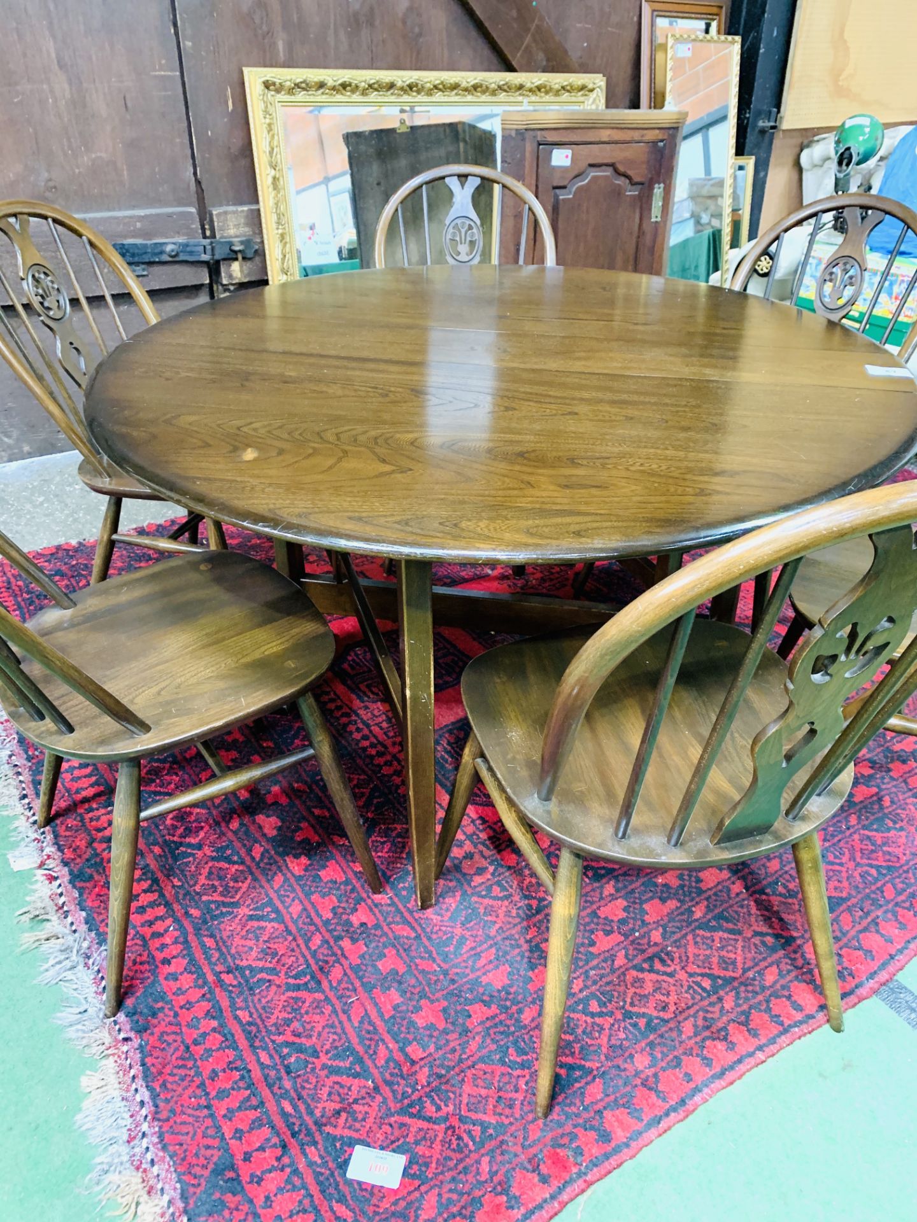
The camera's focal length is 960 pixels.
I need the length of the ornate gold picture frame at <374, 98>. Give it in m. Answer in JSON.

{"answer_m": 1.04}

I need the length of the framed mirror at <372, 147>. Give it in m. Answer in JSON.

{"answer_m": 1.06}

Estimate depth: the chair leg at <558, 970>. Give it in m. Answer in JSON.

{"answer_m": 1.17}

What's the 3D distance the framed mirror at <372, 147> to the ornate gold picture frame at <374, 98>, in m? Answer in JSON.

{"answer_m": 0.13}

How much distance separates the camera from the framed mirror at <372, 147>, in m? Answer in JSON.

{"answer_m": 2.81}

